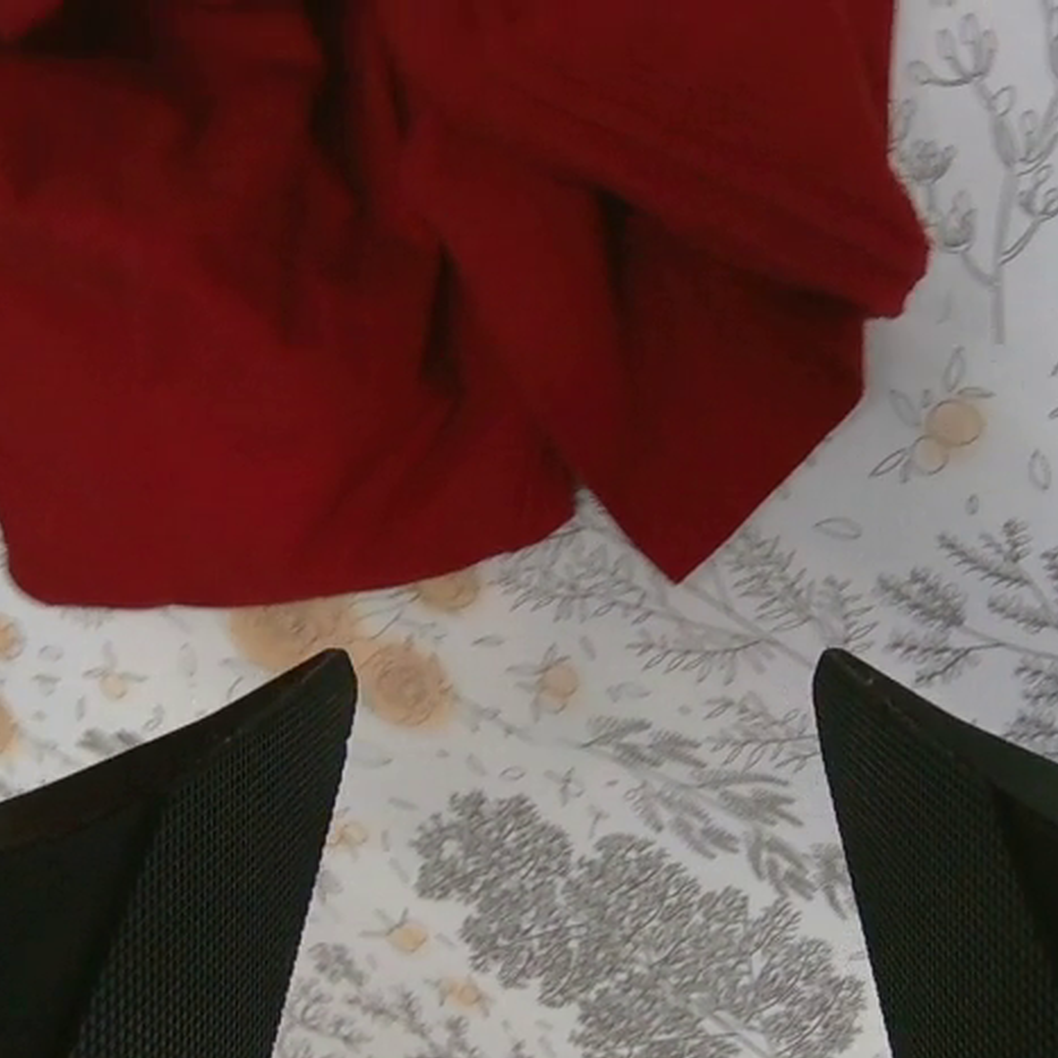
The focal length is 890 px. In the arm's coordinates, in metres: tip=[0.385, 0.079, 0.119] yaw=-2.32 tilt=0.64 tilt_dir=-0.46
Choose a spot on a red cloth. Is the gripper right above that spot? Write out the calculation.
Red cloth: at (288, 295)
Going straight down, the gripper lands at: (660, 532)
Error right in the picture ≈ -0.081 m
Error up in the picture ≈ 0.062 m
Picture right, in the arm's axes = (cos(yaw), sin(yaw)) = (cos(-2.32), sin(-2.32)) = (-0.681, -0.732)
Picture up, in the arm's axes = (-sin(yaw), cos(yaw)) = (0.732, -0.681)
Move = error right * picture right + error up * picture up = -0.081 * (-0.681, -0.732) + 0.062 * (0.732, -0.681) = (0.101, 0.017) m
Goal = tip + move = (0.385, 0.079) + (0.101, 0.017) = (0.486, 0.096) m
Length of the move = sqrt(0.101^2 + 0.017^2) = 0.102 m
Lined up (within 0.02 m)? 0.102 >= 0.02, so no
